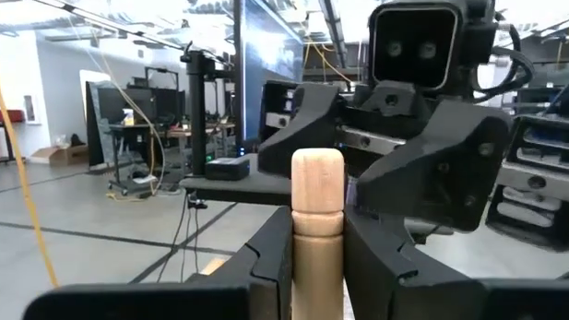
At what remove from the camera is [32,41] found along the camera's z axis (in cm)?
511.7

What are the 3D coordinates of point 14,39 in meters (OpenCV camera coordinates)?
(-4.645, -2.076, 5.106)

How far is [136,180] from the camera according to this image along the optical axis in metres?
4.198

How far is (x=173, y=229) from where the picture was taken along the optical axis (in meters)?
2.957

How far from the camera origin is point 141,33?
5.029 meters

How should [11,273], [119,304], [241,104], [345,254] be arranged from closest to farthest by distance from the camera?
1. [119,304]
2. [345,254]
3. [241,104]
4. [11,273]

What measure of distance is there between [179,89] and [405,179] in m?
5.020

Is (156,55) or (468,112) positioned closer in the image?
(468,112)

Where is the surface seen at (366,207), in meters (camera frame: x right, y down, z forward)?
(0.027, 0.016, 0.099)

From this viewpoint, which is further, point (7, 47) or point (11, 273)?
point (7, 47)

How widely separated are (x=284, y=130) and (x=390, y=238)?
0.072 meters

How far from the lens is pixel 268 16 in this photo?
933mm

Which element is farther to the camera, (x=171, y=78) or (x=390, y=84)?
(x=171, y=78)

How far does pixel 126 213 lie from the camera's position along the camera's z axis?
11.137 ft

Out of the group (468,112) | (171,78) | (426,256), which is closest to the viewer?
(426,256)

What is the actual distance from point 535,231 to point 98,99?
189.08 inches

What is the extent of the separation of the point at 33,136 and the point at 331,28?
554.2cm

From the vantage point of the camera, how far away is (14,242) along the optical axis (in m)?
2.651

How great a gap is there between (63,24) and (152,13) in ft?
5.156

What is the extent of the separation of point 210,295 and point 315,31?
497.7 centimetres

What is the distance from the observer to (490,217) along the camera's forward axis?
0.485ft

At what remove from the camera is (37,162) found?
5.456 metres

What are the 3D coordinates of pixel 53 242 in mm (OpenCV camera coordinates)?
(-2100, 748, 2672)
